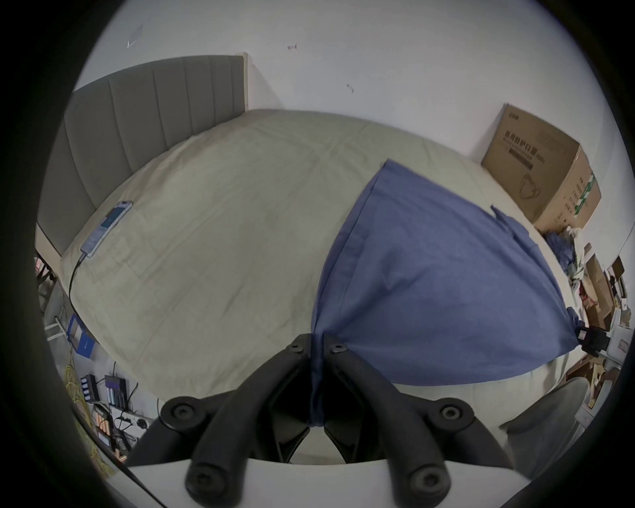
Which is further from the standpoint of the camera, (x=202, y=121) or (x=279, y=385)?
(x=202, y=121)

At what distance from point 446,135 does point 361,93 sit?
21.37 inches

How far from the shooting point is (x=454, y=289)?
0.649 feet

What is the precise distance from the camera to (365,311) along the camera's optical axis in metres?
0.173

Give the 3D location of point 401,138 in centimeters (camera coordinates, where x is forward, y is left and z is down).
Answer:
(65.5, -35.7, -50.0)

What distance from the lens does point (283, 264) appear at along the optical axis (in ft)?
0.670

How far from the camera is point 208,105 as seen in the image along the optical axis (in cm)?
53.5

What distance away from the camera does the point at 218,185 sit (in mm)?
295

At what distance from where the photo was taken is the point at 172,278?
17.4cm

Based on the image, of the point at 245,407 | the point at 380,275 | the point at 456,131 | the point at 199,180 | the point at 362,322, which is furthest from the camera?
the point at 456,131

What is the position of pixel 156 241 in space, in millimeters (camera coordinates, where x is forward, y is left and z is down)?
(205, 232, -19)

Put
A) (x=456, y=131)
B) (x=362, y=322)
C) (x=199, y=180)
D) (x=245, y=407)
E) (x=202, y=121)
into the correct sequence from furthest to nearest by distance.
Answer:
(x=456, y=131)
(x=202, y=121)
(x=199, y=180)
(x=362, y=322)
(x=245, y=407)

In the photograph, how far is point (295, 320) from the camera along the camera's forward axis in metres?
0.166

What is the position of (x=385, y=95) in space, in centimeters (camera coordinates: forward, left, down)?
(71.7, -35.9, -84.5)

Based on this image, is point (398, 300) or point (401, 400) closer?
point (401, 400)

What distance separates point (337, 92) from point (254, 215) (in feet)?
3.206

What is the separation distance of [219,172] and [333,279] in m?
0.318

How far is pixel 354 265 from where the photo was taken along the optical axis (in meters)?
0.205

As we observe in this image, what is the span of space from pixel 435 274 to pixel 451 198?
25.5cm

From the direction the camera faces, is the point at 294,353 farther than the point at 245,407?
Yes

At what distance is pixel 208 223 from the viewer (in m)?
0.234

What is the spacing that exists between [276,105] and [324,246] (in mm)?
1086

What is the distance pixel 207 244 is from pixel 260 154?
0.915 ft
